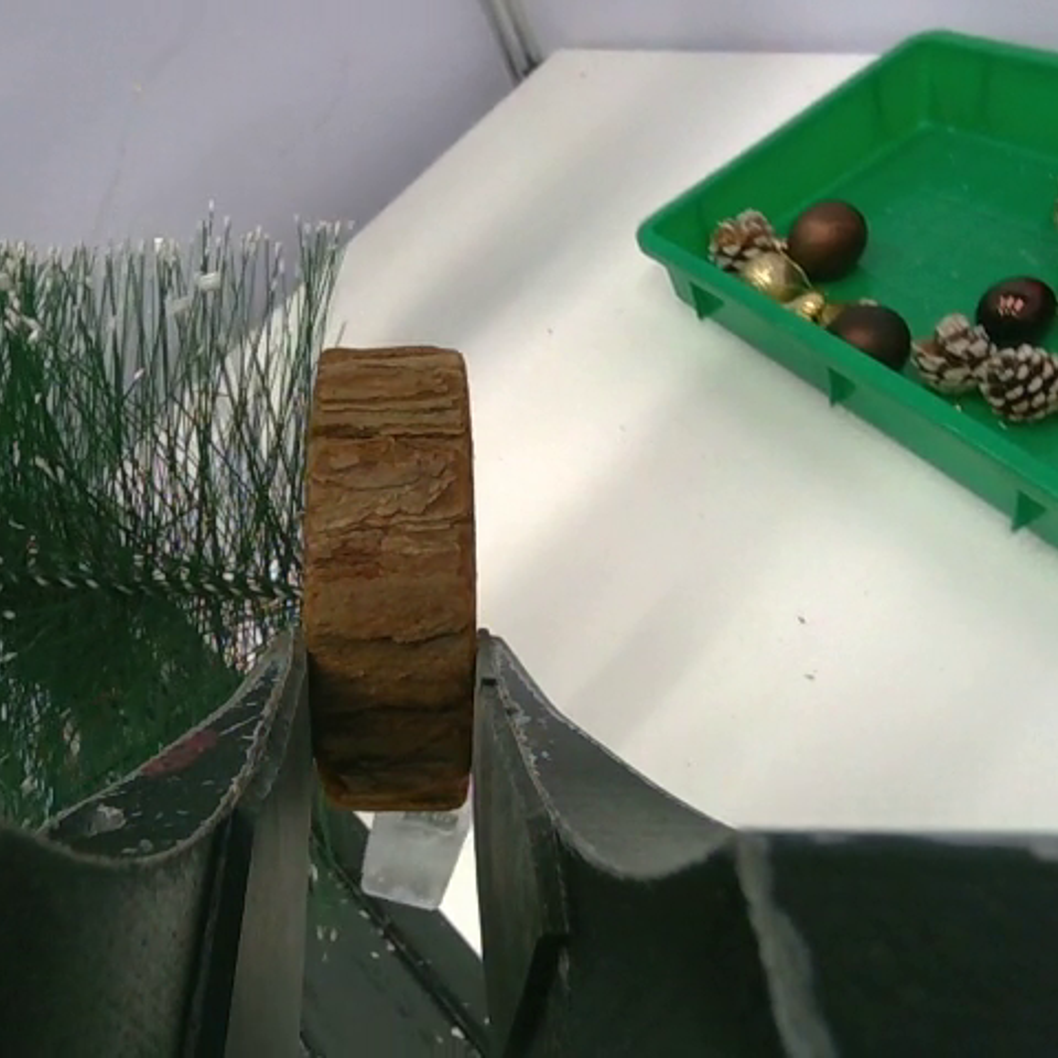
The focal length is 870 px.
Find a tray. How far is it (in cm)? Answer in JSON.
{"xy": [955, 133], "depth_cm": 59.0}
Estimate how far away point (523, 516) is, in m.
0.564
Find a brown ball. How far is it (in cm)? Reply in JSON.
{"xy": [827, 241], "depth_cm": 53.7}
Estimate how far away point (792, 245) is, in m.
0.555
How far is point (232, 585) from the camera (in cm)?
17.0
